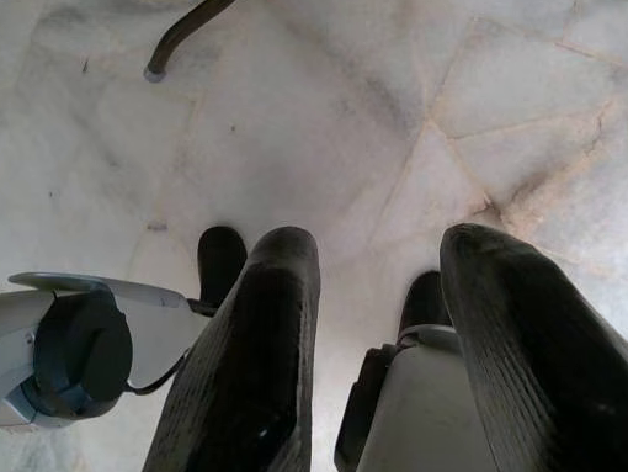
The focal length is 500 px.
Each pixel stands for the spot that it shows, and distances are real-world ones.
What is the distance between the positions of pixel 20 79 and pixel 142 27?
23.2 cm

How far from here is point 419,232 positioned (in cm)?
64.2

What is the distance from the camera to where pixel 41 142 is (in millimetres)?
794

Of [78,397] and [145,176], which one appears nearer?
[78,397]

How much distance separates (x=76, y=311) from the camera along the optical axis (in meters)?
0.321

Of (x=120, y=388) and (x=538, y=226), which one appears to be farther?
(x=538, y=226)

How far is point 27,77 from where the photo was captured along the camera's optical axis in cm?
80.4

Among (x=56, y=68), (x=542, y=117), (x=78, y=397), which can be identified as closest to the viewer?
(x=78, y=397)

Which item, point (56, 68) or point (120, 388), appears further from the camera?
point (56, 68)

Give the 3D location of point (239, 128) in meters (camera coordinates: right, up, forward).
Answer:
(-0.106, 0.153, 0.708)

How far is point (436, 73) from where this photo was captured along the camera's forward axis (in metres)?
0.637

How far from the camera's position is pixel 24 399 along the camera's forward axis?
31.0 cm

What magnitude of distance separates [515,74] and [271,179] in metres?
0.347

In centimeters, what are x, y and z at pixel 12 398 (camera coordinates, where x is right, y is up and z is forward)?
(-17.9, -9.6, 30.5)

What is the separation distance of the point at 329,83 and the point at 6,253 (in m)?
0.580

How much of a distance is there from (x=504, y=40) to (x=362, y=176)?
249 mm

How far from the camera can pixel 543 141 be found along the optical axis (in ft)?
1.982

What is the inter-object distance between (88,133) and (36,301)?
53.1 cm

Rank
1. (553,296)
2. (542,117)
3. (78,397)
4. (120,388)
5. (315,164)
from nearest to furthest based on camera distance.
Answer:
(553,296), (78,397), (120,388), (542,117), (315,164)

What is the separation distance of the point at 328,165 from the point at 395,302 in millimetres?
203

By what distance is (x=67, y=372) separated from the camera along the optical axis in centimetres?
30.7

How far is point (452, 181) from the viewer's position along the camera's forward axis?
631 millimetres

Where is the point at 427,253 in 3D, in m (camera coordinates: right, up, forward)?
(0.147, -0.022, 0.639)
